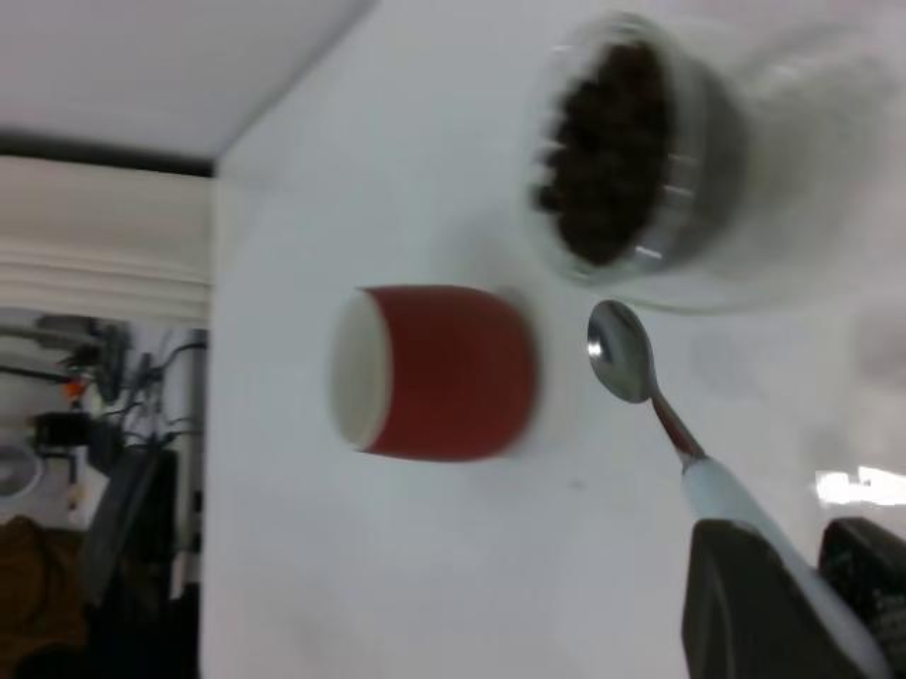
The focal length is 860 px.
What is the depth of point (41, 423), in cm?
239.9
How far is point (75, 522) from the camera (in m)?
2.682
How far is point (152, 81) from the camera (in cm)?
84.3
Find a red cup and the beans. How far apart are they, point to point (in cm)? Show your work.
Red cup: pixel (440, 372), depth ≈ 40.4 cm
Beans: pixel (609, 149), depth ≈ 29.0 cm
Difference in the image plane ≈ 9.7 cm
Depth difference = 40.4 − 29.0 = 11.4 cm
Distance = √(difference in the image plane² + depth difference²) = √(9.7² + 11.4²) = 15.0 cm
